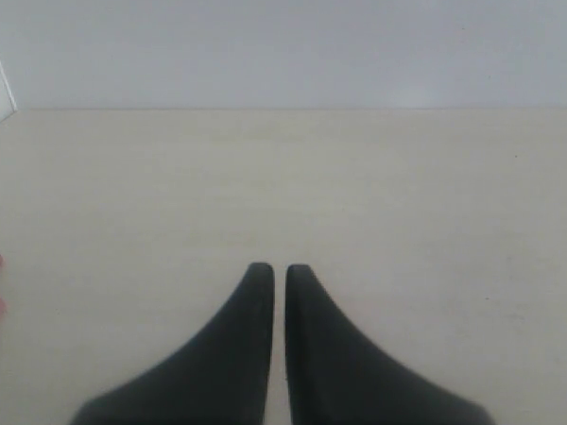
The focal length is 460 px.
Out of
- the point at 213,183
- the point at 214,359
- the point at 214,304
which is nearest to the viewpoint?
the point at 214,359

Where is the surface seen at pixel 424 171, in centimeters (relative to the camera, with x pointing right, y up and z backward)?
(15.4, 4.5, -50.6)

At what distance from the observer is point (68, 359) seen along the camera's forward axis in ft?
1.07

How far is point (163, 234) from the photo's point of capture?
432mm

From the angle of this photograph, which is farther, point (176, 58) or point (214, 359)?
point (176, 58)

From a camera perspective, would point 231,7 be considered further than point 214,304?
Yes

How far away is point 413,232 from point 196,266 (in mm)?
195

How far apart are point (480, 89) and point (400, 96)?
0.337 ft

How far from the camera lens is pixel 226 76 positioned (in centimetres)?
61.4

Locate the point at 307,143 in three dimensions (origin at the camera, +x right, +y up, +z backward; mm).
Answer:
(30, 86, -568)

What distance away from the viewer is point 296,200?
0.47m

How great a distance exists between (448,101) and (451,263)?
0.31 meters

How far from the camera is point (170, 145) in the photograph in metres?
0.57

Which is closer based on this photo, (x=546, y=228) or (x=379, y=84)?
(x=546, y=228)

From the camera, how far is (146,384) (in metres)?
0.06

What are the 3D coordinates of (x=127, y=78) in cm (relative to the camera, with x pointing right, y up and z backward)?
(-21.1, 18.1, -62.4)

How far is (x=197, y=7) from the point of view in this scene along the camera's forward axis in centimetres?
55.8

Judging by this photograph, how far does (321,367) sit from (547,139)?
58.9 cm

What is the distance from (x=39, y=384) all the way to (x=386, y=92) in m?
0.51

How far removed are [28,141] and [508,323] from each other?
1.873 feet

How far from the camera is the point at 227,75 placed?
2.010 ft

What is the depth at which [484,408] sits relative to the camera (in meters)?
0.29

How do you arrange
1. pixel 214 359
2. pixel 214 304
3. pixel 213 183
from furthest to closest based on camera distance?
pixel 213 183 → pixel 214 304 → pixel 214 359
